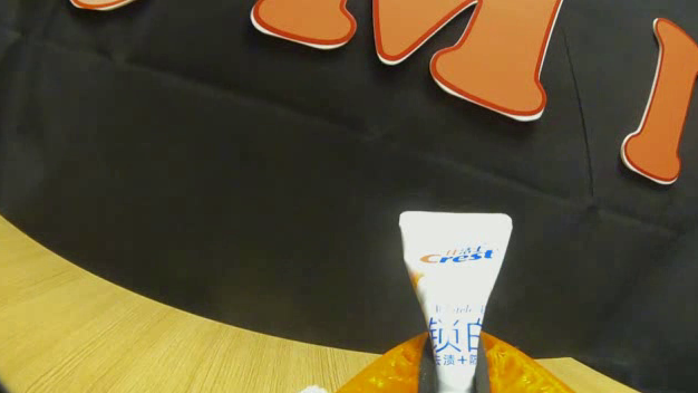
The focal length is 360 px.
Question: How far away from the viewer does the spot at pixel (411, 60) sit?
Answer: About 392 millimetres from the camera.

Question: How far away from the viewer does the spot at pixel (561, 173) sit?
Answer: About 421 millimetres from the camera.

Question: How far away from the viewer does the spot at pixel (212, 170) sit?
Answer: About 403 millimetres from the camera.

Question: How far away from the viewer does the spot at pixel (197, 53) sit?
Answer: About 371 millimetres from the camera.

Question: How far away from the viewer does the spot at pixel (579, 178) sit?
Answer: About 423 millimetres from the camera.

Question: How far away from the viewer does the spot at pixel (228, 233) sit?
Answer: About 419 millimetres from the camera.

